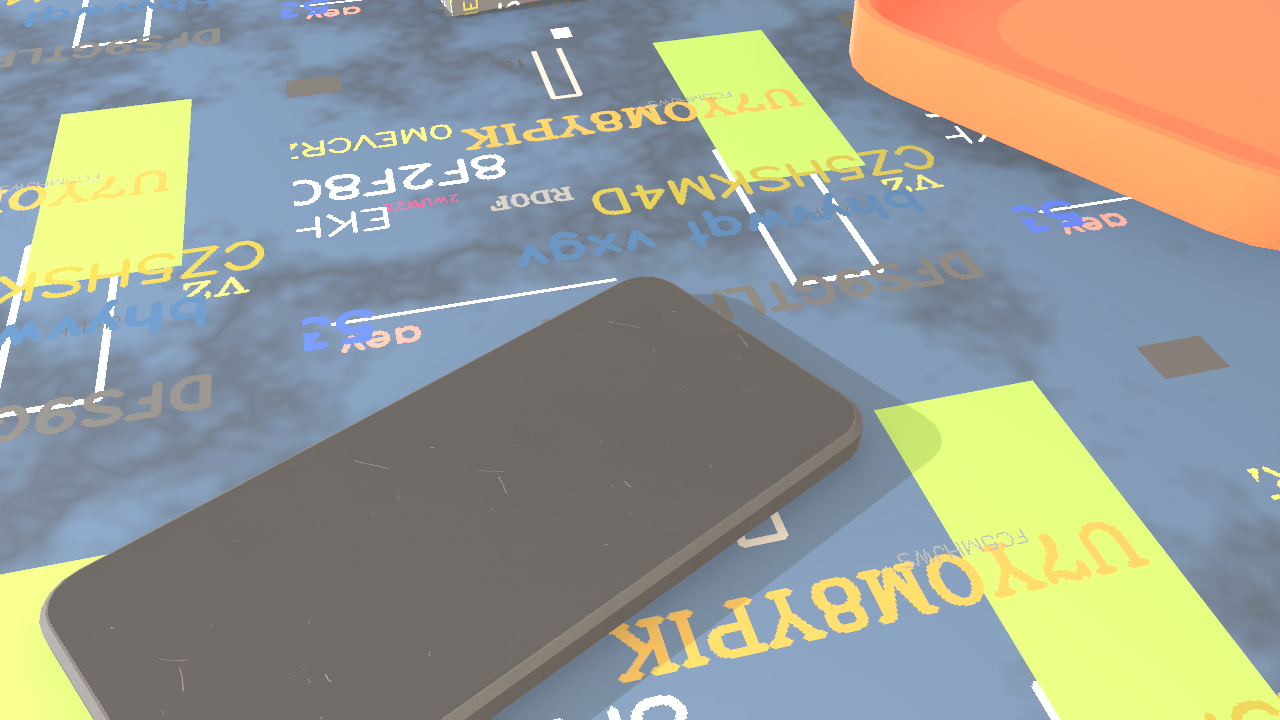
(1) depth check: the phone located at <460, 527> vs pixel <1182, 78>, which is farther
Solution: Pixel <1182, 78>.
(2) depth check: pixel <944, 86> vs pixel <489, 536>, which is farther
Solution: Pixel <944, 86>.
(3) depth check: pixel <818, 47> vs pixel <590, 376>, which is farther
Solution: Pixel <818, 47>.
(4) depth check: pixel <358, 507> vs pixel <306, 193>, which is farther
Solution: Pixel <306, 193>.
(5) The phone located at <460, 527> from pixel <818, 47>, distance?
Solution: 25.0 centimetres.
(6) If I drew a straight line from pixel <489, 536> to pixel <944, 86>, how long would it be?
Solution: 22.2 centimetres.
